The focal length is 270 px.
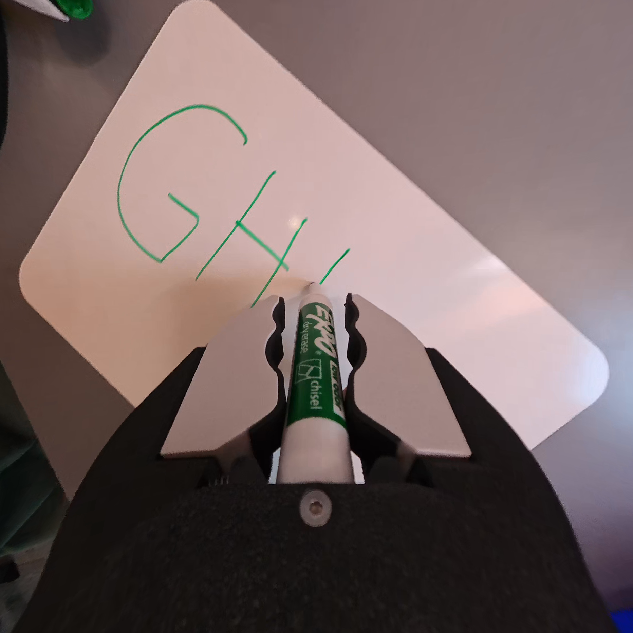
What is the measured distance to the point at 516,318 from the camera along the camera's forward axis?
0.491 ft

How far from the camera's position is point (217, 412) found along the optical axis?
71mm

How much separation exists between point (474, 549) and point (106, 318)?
230 mm

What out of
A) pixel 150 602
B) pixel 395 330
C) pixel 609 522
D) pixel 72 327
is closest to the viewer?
pixel 150 602

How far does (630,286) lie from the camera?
0.140 m

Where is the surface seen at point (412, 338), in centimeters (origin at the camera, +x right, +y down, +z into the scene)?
(3.4, 0.8, 9.7)

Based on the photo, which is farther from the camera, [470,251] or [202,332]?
[202,332]

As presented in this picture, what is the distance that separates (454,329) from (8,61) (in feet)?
1.101

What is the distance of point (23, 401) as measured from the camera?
0.214 meters

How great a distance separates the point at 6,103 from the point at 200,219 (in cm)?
16.1

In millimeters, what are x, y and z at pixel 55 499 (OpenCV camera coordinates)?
(-257, 180, 269)

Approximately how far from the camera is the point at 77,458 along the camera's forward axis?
8.34 inches

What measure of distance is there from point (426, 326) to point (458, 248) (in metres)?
0.046

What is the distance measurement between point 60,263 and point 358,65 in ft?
0.756

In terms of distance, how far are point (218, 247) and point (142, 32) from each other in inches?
5.34

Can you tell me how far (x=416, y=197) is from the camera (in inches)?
5.94

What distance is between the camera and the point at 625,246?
13.8 cm

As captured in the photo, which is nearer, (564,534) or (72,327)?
(564,534)

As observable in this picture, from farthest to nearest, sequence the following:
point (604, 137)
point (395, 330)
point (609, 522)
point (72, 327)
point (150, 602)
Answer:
point (72, 327) → point (609, 522) → point (604, 137) → point (395, 330) → point (150, 602)

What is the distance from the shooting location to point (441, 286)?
154mm

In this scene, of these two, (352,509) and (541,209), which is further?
(541,209)

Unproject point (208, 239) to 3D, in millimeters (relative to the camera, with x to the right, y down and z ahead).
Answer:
(-68, -49, 173)

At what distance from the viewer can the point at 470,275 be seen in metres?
0.151
